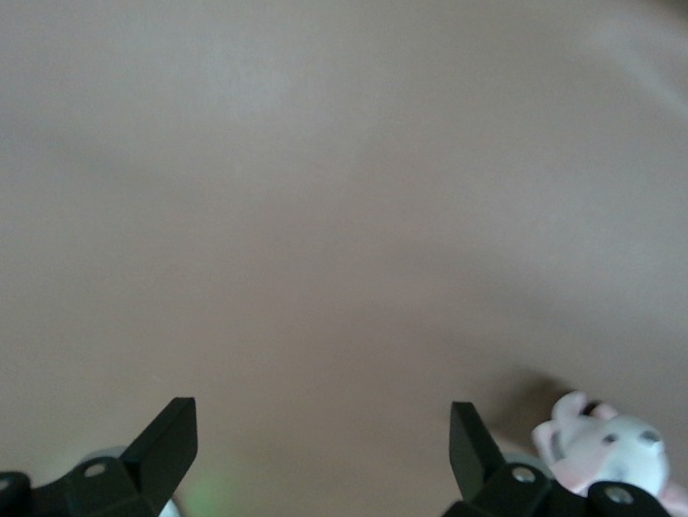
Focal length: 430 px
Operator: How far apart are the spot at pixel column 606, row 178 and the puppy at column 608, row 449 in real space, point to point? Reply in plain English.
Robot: It comes to 0.33 m.
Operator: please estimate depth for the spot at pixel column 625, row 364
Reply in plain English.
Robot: The camera is 0.59 m from the spot at pixel column 625, row 364.
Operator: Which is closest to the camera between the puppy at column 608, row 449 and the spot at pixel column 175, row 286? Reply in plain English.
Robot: Should be the puppy at column 608, row 449.
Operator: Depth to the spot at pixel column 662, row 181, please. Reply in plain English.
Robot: Maybe 0.54 m.
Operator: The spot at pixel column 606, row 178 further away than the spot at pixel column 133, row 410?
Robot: No
